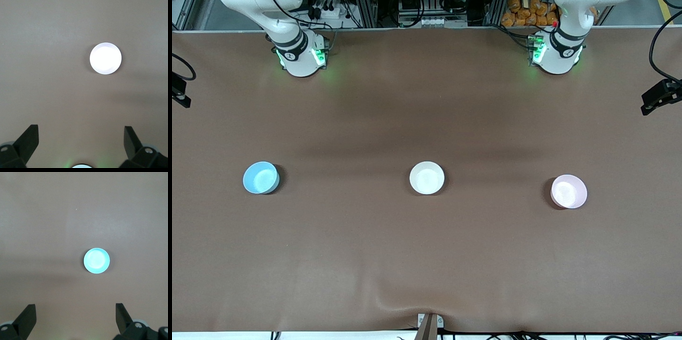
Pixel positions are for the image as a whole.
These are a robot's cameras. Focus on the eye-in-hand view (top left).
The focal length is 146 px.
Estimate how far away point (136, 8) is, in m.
0.56
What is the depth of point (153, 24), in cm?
56.5
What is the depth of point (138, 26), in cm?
57.0
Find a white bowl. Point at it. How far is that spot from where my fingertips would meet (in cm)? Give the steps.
Where the fingertips would meet: pixel (81, 134), depth ≈ 16.4 cm
White bowl: pixel (105, 58), depth ≈ 59.8 cm
Forward = object depth - fingertip depth = 59.8 - 16.4 = 43.4 cm
Right of the fingertips ≈ 7.2 cm
Down from the fingertips ≈ -14.8 cm
Total distance = √(forward² + right² + down²) = √(43.4² + 7.2² + (-14.8)²) = 46.4 cm
